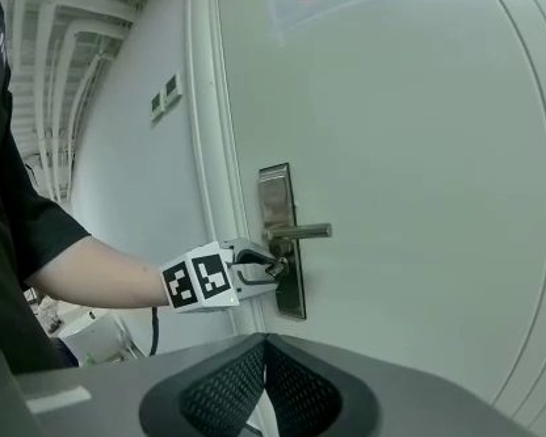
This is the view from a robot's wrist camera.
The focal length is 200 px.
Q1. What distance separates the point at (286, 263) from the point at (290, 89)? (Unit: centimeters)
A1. 34.4 centimeters.

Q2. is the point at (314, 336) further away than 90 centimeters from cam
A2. Nope.

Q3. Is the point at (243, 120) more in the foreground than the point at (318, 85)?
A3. Nope.

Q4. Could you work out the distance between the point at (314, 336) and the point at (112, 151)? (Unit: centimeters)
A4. 135.1 centimeters.

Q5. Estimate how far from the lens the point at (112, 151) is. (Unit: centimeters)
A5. 96.0 centimeters.

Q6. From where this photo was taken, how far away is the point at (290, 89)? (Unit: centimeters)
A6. 35.1 centimeters.

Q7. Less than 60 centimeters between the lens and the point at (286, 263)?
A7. Yep.

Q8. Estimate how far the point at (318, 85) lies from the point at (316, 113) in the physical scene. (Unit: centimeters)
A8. 5.2 centimeters.

